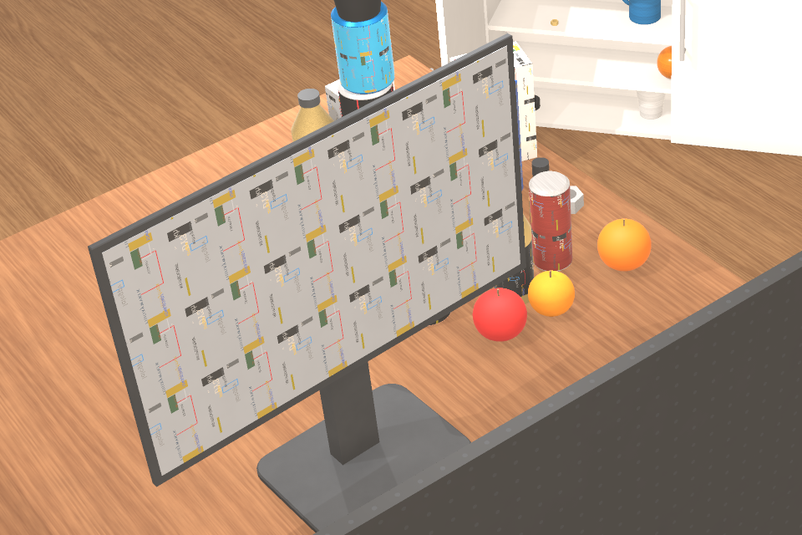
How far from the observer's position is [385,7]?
2.118 meters

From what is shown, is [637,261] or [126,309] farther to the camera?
[637,261]

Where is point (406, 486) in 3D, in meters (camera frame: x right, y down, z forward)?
(0.005, 0.218, 1.617)

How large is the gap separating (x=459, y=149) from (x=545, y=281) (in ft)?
1.164

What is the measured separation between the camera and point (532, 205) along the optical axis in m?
2.118

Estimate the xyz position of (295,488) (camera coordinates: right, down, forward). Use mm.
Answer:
(-123, 258, 1899)

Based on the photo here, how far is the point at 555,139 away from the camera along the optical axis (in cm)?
393.6

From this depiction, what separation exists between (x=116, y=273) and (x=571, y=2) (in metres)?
2.513

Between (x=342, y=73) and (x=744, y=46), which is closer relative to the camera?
(x=342, y=73)

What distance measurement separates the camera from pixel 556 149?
390.3 centimetres

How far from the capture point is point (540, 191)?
209.5 cm

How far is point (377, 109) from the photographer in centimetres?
167.3

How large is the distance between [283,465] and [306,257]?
0.333m

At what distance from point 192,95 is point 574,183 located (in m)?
2.101

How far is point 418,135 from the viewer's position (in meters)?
1.728

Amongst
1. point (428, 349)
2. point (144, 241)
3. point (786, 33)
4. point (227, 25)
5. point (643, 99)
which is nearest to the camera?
point (144, 241)

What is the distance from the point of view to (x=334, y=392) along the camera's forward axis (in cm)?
185.1
